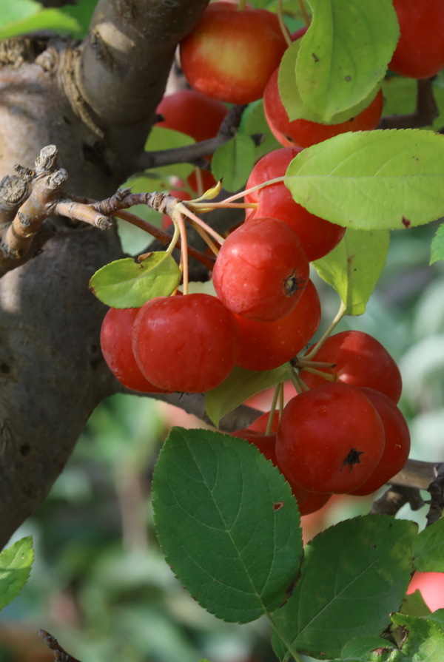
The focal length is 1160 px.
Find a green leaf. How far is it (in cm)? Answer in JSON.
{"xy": [226, 524], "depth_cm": 34.0}
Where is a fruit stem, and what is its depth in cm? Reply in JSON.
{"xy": [162, 236], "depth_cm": 34.1}
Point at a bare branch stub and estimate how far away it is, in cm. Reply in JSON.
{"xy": [397, 500], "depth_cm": 44.6}
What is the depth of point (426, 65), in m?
0.409
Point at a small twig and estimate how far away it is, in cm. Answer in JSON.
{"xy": [192, 149], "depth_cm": 46.9}
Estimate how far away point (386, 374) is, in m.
0.386
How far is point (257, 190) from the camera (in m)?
0.337
